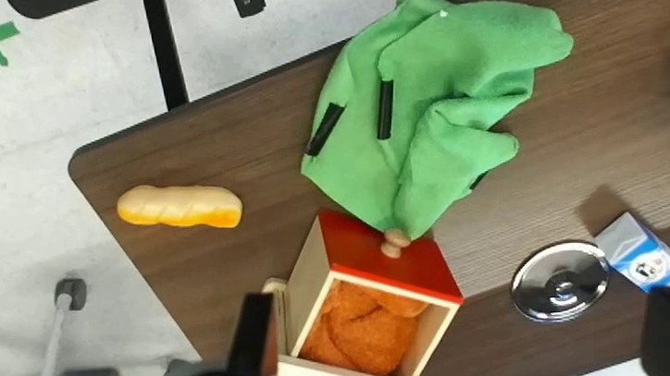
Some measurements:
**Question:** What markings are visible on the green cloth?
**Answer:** The green cloth has dark, narrow strips on it.

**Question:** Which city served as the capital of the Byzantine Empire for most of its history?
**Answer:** Constantinople served as the capital of the Byzantine Empire for most of its history.

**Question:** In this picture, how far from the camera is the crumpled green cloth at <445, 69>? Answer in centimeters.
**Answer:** About 51.2cm

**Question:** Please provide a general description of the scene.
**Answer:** A brown wood-grain table holds several objects, including a crumpled green cloth, a bread-shaped item, and an open box with a red panel and a round knob. A shiny round metallic object and a blue and white carton are also on the table. A pale floor is visible beyond the edge of the table.

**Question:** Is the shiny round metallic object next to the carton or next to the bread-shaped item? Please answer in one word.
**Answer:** Carton

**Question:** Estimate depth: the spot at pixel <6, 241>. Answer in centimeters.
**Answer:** About 144.9cm

